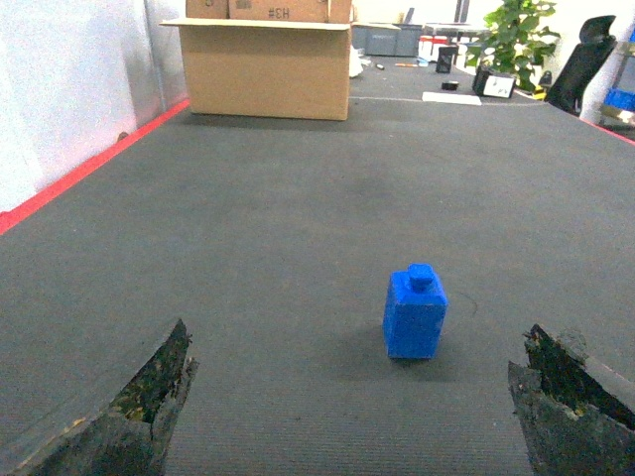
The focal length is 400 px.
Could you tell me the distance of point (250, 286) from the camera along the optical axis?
473 mm

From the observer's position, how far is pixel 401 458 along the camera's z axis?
305 millimetres

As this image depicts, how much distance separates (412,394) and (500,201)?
479mm

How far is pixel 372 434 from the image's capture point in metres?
0.32

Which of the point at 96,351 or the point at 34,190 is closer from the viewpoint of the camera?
the point at 96,351

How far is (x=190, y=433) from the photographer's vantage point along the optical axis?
12.36 inches

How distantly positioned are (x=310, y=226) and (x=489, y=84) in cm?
131.2

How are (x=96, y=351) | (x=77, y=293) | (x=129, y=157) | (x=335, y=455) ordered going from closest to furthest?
(x=335, y=455) < (x=96, y=351) < (x=77, y=293) < (x=129, y=157)

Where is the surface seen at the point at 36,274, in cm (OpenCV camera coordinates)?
(-35.0, 3.1, 48.0)

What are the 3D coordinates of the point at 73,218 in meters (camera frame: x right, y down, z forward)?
(-0.381, -0.046, 0.602)

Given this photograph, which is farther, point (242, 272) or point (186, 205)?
point (186, 205)

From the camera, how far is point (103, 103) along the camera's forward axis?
2.899ft

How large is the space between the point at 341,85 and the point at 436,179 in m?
0.47

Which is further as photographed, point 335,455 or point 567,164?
point 567,164

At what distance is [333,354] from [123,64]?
0.93m

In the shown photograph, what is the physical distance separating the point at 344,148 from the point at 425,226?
15.44 inches

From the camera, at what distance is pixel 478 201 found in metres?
0.71

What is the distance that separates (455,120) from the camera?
1.22m

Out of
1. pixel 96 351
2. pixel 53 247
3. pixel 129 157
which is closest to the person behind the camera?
pixel 96 351

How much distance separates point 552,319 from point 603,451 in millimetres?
417

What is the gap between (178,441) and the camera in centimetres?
30.9

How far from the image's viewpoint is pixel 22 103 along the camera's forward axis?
66.3 cm

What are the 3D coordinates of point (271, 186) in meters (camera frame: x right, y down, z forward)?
(-0.100, -0.112, 0.727)
